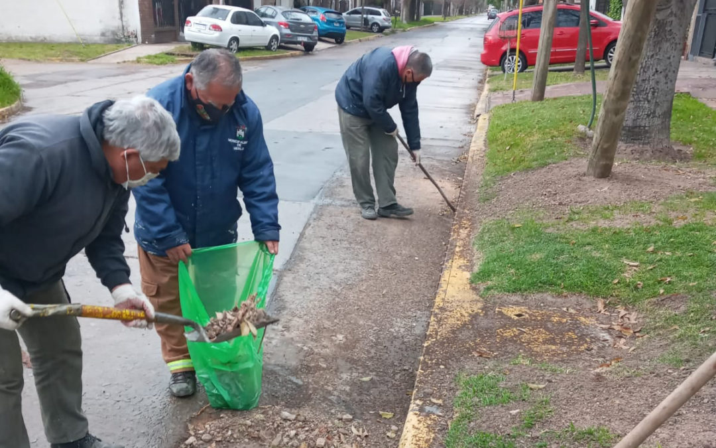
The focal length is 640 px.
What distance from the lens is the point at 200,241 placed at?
11.1ft

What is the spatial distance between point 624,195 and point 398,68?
2265mm

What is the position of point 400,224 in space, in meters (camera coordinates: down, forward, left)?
(0.00, 6.34, -0.42)

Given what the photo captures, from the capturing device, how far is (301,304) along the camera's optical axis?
458 cm

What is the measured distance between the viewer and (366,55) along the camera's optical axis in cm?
582

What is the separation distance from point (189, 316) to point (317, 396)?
2.85ft

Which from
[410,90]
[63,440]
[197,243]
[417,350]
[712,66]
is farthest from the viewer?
[712,66]

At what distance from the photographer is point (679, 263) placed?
4.23 metres

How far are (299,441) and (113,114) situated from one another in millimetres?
1741

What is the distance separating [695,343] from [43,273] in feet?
10.1

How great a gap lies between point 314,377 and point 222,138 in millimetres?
1462

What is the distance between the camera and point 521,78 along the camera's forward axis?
51.5 feet

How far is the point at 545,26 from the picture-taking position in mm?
10711

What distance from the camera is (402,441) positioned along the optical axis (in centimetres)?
295

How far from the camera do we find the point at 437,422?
3016 millimetres

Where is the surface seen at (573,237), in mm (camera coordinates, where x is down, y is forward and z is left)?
(102, 4938, -1660)

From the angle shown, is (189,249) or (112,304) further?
(112,304)

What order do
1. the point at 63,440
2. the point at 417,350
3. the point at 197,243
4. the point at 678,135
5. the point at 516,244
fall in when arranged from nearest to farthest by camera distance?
the point at 63,440, the point at 197,243, the point at 417,350, the point at 516,244, the point at 678,135

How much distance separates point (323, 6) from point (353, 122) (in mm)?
42369

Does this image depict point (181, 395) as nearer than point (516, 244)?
Yes

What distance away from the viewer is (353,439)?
10.3ft

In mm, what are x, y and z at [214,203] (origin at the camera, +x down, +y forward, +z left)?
(-105, 3283, 734)

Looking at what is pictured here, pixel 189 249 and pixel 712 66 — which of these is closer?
pixel 189 249
